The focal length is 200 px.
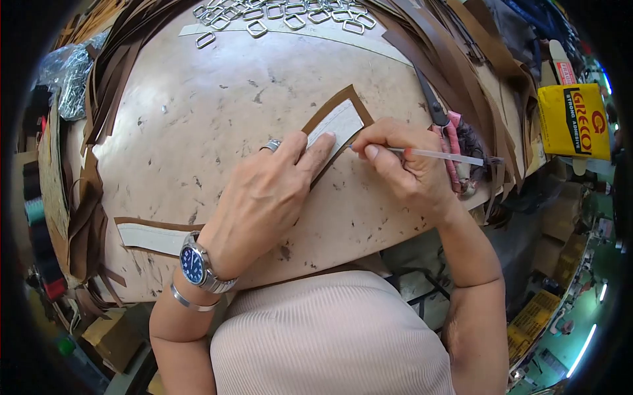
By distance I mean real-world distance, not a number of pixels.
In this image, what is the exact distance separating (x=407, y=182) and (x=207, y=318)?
234 mm

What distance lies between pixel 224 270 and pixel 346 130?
0.168 meters

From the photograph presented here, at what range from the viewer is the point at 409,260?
107.6 centimetres

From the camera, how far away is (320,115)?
18.7 centimetres

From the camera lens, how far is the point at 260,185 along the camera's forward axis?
0.136m

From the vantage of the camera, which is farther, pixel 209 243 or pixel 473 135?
pixel 473 135

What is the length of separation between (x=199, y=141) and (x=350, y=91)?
16.6cm

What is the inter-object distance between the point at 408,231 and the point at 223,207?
19.8 centimetres

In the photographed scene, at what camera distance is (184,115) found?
17.1 cm

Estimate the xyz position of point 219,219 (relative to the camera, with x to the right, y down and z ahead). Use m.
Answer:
(-0.075, 0.015, 0.138)

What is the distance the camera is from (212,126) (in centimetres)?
17.8

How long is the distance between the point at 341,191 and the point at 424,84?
0.523 ft

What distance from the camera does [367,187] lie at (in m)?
0.208

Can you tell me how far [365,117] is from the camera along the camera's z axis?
0.626 ft

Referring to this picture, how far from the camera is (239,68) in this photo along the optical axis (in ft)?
0.553

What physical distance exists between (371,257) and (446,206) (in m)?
0.209

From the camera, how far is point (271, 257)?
0.209 metres

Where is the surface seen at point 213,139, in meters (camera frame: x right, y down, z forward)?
(-0.110, -0.062, 0.181)

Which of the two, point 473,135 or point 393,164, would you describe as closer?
point 393,164

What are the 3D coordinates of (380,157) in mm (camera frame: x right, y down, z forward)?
(45, -33, 148)
